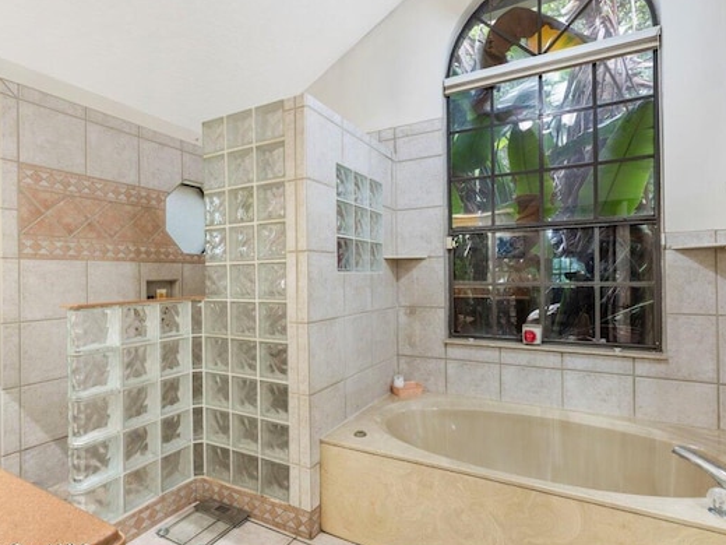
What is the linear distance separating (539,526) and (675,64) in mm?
2191

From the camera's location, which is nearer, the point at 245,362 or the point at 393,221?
the point at 245,362

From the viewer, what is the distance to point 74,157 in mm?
2030

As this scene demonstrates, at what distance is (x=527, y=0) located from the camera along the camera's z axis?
7.96 ft

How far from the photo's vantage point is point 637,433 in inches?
77.2

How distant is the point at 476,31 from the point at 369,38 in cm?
69

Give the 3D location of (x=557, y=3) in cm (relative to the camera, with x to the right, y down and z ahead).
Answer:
(112, -156, 236)

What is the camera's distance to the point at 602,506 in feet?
4.51

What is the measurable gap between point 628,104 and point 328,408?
7.26 ft

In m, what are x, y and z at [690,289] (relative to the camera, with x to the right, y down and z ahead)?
(1.59, 0.09, 1.98)

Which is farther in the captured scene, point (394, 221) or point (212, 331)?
point (394, 221)

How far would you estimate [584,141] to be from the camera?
2231 mm

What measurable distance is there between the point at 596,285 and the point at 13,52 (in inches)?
122

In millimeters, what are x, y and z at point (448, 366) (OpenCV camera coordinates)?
(532, 593, 2482)

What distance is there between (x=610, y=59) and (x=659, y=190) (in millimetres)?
756

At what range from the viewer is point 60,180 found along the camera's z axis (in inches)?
77.6

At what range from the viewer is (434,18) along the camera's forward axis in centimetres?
253

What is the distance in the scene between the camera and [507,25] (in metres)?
2.46

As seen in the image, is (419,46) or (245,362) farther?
(419,46)

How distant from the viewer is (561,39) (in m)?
2.33

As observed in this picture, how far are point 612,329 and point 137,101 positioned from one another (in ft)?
9.69
